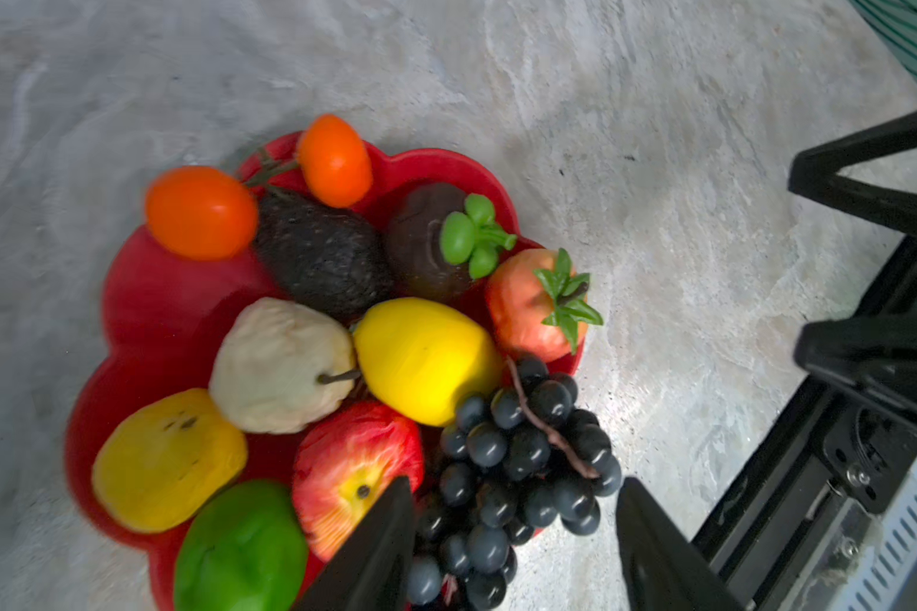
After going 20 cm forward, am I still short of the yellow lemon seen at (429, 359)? no
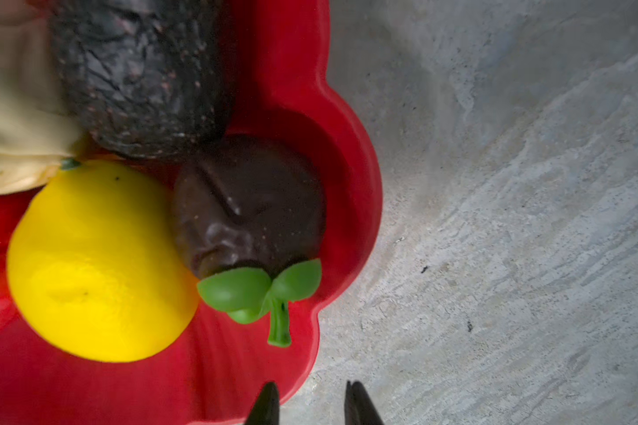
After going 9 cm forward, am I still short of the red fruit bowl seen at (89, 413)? no
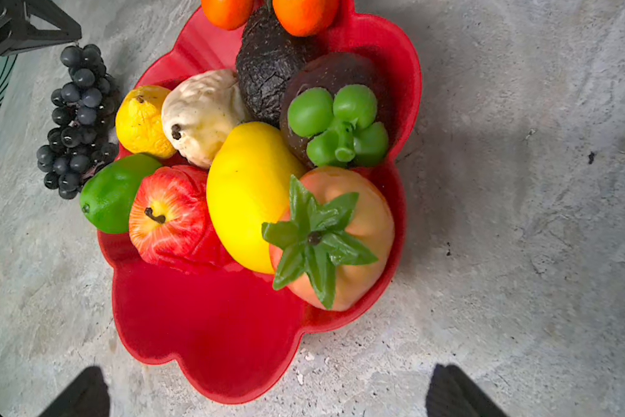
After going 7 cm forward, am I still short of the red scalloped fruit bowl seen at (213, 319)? yes
